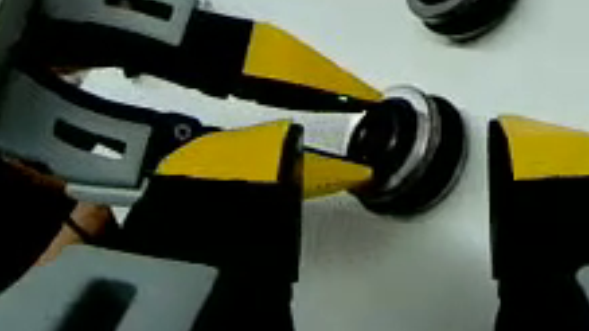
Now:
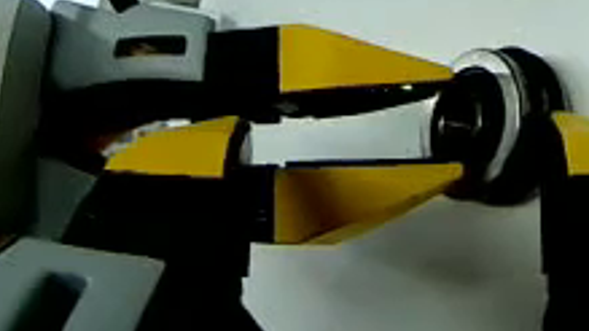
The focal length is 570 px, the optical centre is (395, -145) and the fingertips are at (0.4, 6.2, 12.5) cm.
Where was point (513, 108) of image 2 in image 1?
[422, 140]
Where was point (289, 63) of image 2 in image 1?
[255, 53]
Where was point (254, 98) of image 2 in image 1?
[217, 73]
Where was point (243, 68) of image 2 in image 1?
[215, 46]
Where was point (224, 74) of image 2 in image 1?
[197, 46]
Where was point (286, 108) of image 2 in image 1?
[237, 89]
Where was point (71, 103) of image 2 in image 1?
[53, 29]
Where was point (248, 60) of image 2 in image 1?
[222, 41]
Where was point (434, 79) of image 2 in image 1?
[366, 99]
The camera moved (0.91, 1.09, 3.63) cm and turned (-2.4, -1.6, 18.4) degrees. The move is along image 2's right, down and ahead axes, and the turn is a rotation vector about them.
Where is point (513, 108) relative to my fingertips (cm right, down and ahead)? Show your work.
Match in image 1: (422, 140)
Lens distortion: too large to triangulate
Depth: about 12.5 cm
Right of the camera: about 2.8 cm
Down from the camera: about 6.1 cm
From the fingertips = (right, down, depth) - fingertips = (2.8, 6.1, 12.5) - (0.4, 6.2, 12.5) = (2.4, -0.1, 0.0) cm
Between the fingers? maybe
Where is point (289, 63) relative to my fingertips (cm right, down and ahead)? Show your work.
Match in image 1: (255, 53)
Lens distortion: significant, but it mostly cancels in the depth
With the camera's turn undone = (255, 53) rotated by (2.4, 1.6, -18.4) degrees = (338, 57)
Disparity in x = 338 - 289 = 49 px
Pixels from centre = 338 - 395 = -57 px
Depth = (focal length * move right - pixels from centre * move ahead) / disparity = (570 * 0.91 - (-57) * 3.63) / 49 = (518.7 - (-206.91)) / 49 = 725.61 / 49 = 14.8 cm
Right of the camera: about -2.9 cm
Down from the camera: about 5.7 cm
From the fingertips = (right, down, depth) - fingertips = (-2.9, 5.7, 14.8) - (0.4, 6.2, 12.5) = (-3.3, -0.5, 2.3) cm
Between the fingers? no
